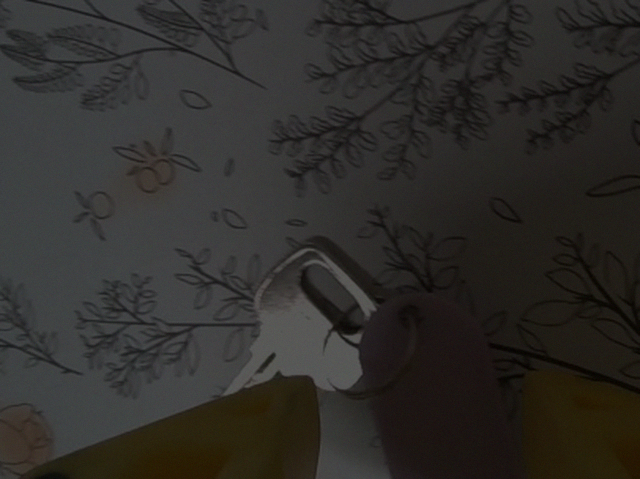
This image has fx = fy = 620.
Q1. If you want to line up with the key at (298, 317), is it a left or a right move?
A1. left

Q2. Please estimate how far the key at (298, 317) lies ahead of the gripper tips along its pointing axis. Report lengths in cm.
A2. 2.0 cm

